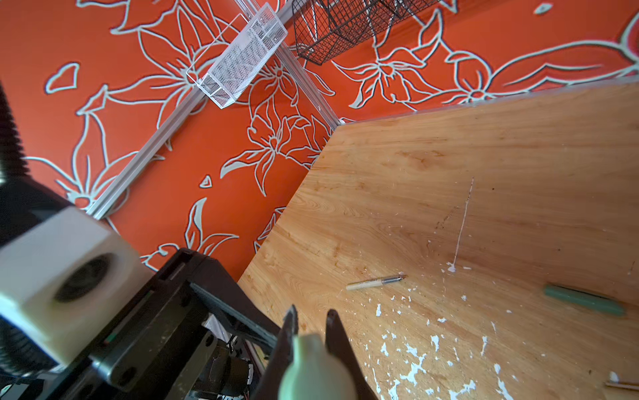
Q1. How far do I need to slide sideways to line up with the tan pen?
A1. right: 13.5 cm

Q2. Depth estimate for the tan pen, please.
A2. roughly 41.7 cm

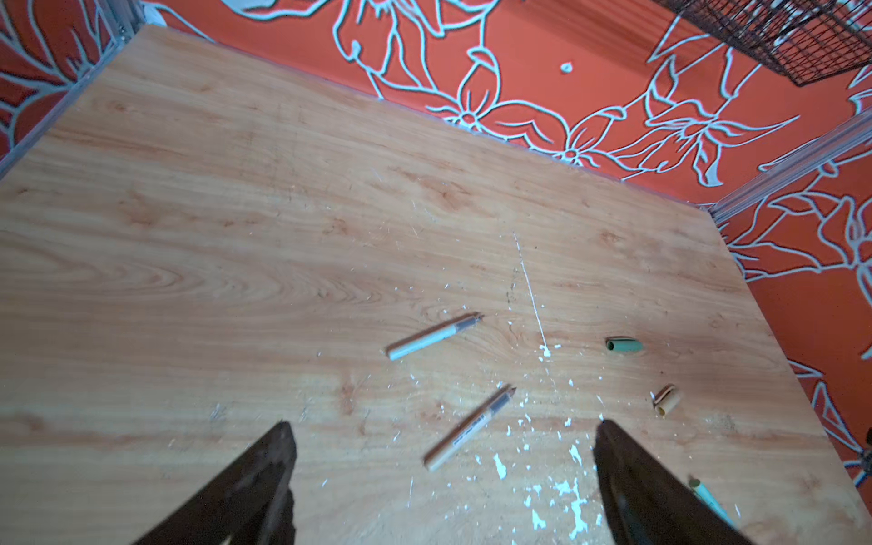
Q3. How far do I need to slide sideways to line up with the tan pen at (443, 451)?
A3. right: 0.2 cm

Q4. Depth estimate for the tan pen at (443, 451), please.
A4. roughly 29.2 cm

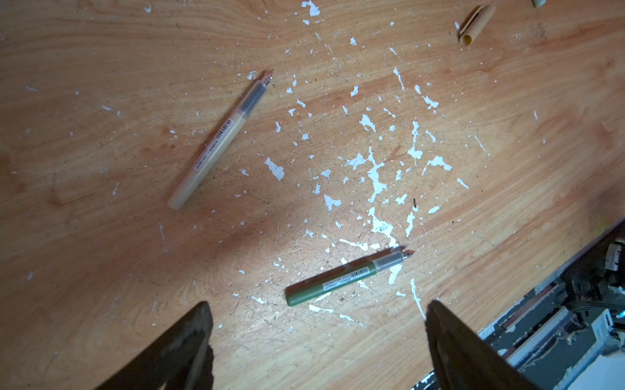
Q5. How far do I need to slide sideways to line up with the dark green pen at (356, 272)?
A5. right: 3.5 cm

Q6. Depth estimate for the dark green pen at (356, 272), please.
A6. roughly 18.9 cm

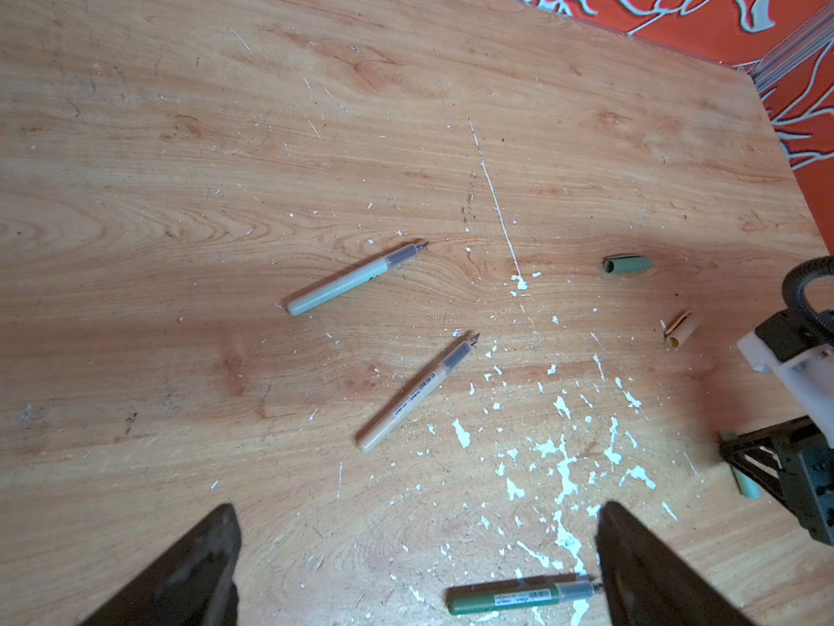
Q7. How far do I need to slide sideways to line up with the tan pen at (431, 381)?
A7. right: 1.4 cm

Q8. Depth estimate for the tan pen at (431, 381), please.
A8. roughly 27.2 cm

